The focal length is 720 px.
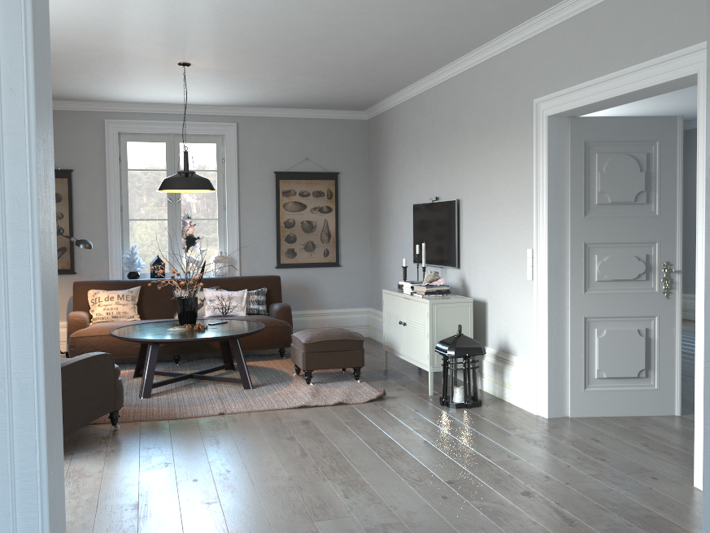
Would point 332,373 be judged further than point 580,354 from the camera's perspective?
Yes

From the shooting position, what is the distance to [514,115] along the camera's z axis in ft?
17.5

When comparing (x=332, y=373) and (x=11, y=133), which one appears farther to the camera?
(x=332, y=373)

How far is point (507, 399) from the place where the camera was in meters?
5.46

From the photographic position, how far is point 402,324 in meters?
6.27

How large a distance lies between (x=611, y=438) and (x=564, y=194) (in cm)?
163

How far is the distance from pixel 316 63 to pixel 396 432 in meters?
3.23

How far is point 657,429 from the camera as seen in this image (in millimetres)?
4677

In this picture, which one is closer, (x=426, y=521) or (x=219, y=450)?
(x=426, y=521)

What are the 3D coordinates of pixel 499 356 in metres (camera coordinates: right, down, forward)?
(1.12, 0.70, 5.60)

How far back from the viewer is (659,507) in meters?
3.38

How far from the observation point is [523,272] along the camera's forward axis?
527 cm

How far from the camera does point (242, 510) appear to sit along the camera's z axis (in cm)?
341

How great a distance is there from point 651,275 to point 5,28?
4.68 meters

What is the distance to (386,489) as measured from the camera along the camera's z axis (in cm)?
366

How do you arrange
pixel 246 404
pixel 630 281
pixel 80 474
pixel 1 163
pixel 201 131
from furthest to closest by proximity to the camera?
1. pixel 201 131
2. pixel 246 404
3. pixel 630 281
4. pixel 80 474
5. pixel 1 163

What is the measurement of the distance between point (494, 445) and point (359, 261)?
4.65m

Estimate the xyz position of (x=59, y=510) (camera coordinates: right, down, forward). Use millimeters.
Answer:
(-519, 429, 1271)

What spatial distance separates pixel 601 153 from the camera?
16.1ft

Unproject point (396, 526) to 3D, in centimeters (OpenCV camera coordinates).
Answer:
(18, 115, 320)

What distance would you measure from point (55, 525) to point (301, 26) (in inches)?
172

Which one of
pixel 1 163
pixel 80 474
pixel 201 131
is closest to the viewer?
pixel 1 163

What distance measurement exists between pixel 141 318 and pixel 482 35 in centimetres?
443
